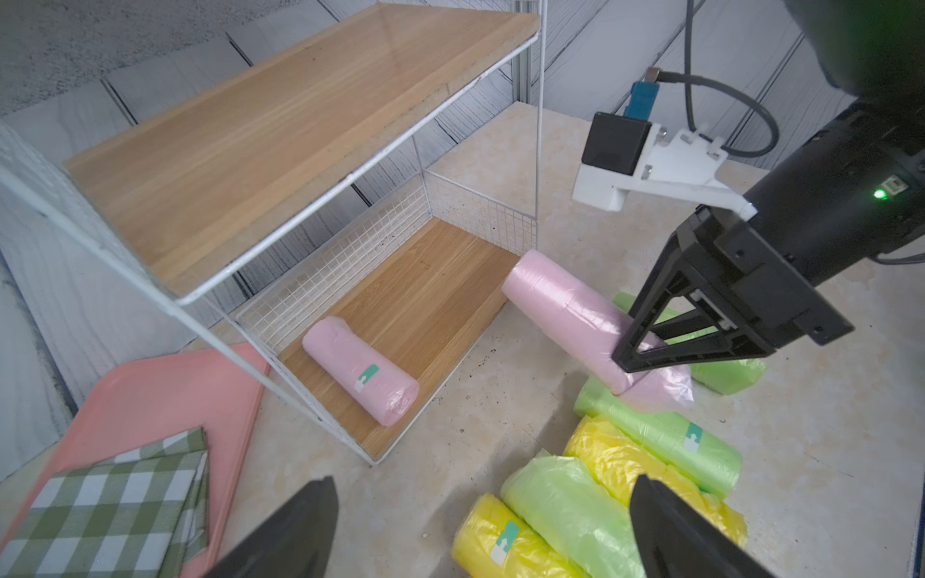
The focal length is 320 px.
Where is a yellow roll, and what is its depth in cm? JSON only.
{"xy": [614, 460], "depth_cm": 25.8}
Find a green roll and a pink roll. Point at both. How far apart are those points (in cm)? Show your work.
Green roll: at (705, 458), depth ≈ 25.4 cm
Pink roll: at (377, 384), depth ≈ 30.7 cm
Difference across the image ≈ 27.5 cm
Depth difference = 30.7 − 25.4 = 5.3 cm
Distance = √(difference across the image² + depth difference²) = √(27.5² + 5.3²) = 28.0 cm
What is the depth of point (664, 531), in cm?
7.6
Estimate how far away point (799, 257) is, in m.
0.146
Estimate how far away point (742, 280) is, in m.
0.153
